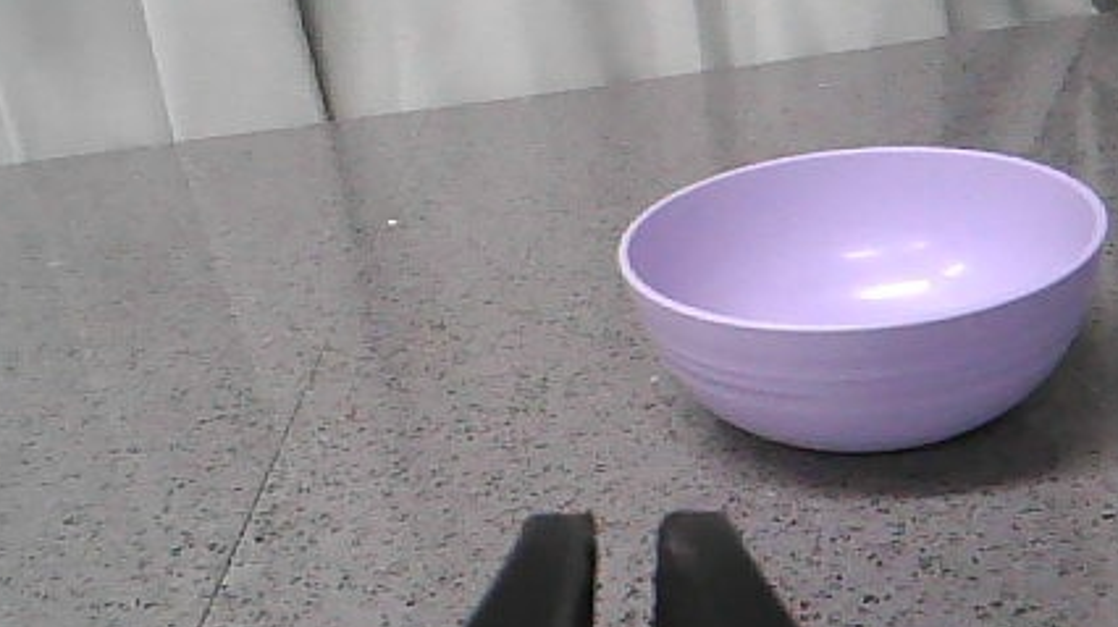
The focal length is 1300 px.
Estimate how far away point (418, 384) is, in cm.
44.5
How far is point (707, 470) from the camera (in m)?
0.366
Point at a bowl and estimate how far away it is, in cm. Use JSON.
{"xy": [848, 300], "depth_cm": 41.3}
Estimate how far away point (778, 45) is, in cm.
79.6
